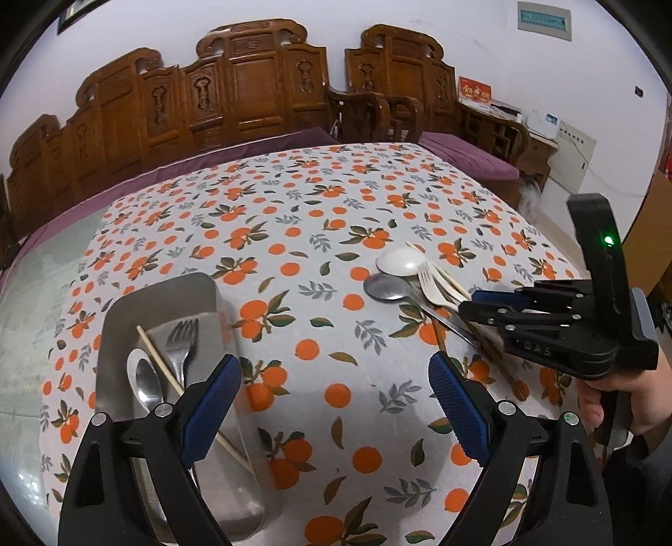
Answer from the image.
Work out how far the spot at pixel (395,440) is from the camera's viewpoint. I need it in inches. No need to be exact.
7
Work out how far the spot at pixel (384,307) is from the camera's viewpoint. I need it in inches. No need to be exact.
10
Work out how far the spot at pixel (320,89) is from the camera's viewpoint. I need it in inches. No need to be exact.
39
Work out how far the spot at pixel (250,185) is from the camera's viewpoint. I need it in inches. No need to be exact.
17
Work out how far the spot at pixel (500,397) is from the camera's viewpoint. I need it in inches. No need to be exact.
7
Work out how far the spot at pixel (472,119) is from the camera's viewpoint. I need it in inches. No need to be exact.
43
